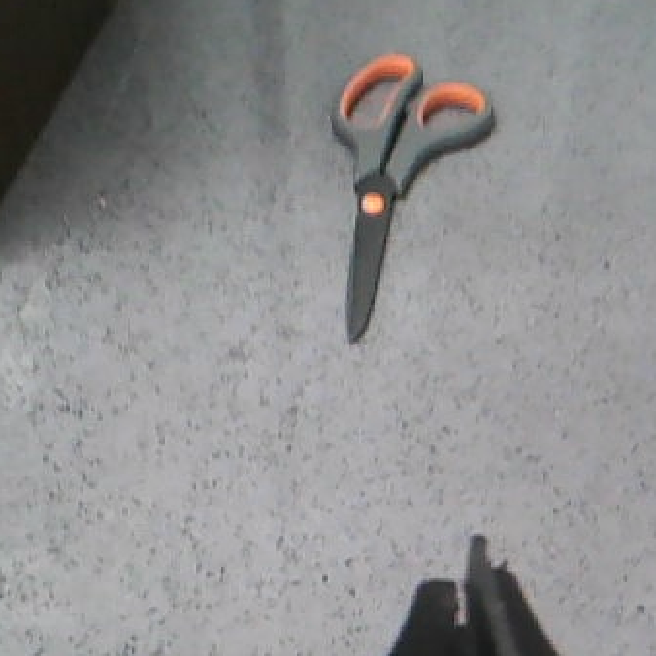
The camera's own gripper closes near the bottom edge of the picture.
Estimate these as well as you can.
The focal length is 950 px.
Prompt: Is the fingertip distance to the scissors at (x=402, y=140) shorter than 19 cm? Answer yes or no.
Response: No.

